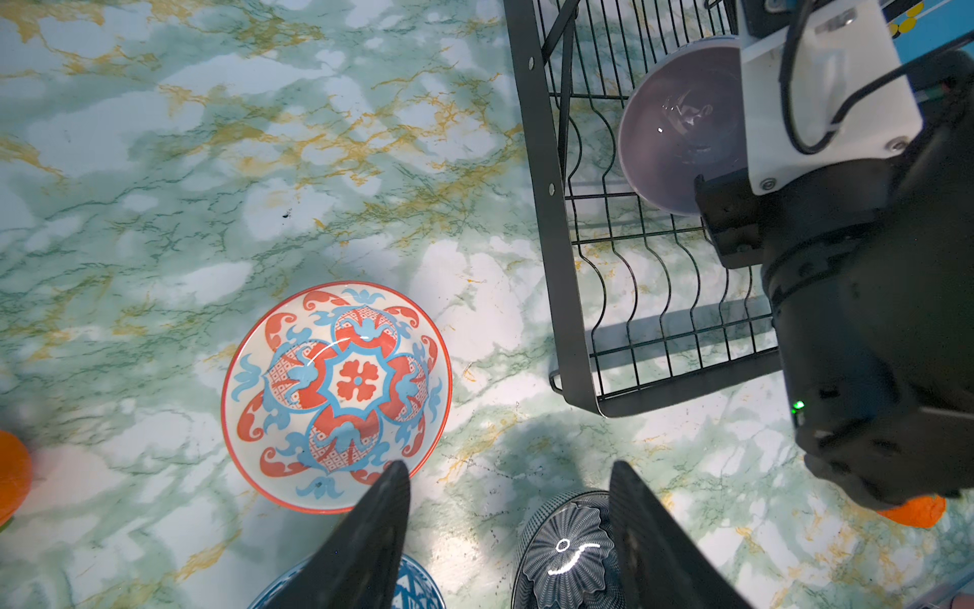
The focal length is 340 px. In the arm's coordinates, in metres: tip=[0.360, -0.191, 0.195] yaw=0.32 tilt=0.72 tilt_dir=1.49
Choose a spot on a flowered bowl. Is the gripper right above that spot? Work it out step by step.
Flowered bowl: at (340, 379)
Where the gripper would land: (437, 409)
Gap right in the image ~ -0.063 m
Gap up in the image ~ 0.016 m
Image right, in the arm's axes = (cos(yaw), sin(yaw)) = (cos(0.32), sin(0.32)) = (0.949, 0.315)
Image up, in the arm's axes = (-sin(yaw), cos(yaw)) = (-0.315, 0.949)
Move = gap right * image right + gap up * image up = -0.063 * (0.949, 0.315) + 0.016 * (-0.315, 0.949) = (-0.065, -0.005) m
Target = tip + move = (0.360, -0.191) + (-0.065, -0.005) = (0.295, -0.196) m
Length of the move = sqrt((-0.065)**2 + (-0.005)**2) = 0.065 m
Lined up (within 0.02 m)? 0.065 >= 0.02, so no
